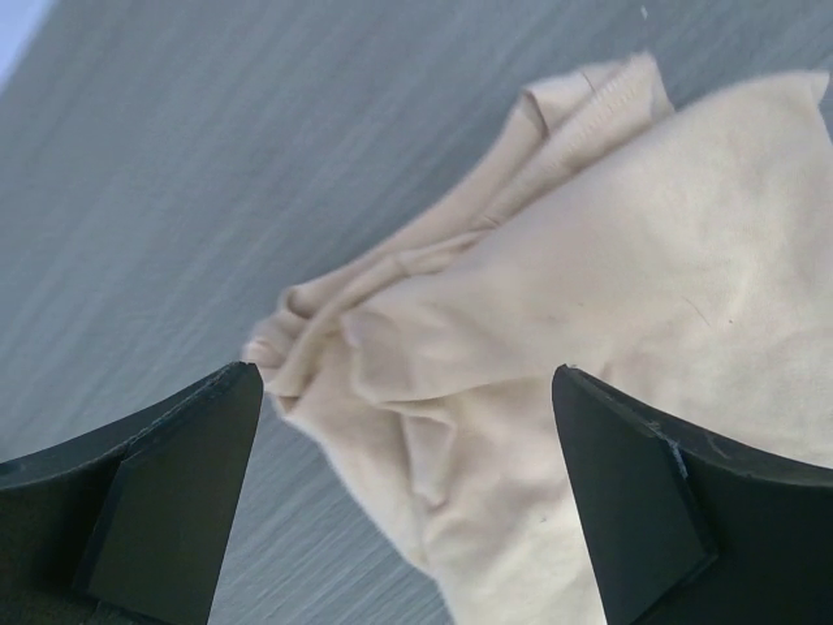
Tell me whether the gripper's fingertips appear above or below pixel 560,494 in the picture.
In the picture, the gripper's fingertips are above pixel 560,494.
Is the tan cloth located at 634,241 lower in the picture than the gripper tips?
No.
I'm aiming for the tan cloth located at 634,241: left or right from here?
My answer: right.
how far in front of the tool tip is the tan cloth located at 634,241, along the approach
About 66 millimeters, forward only.
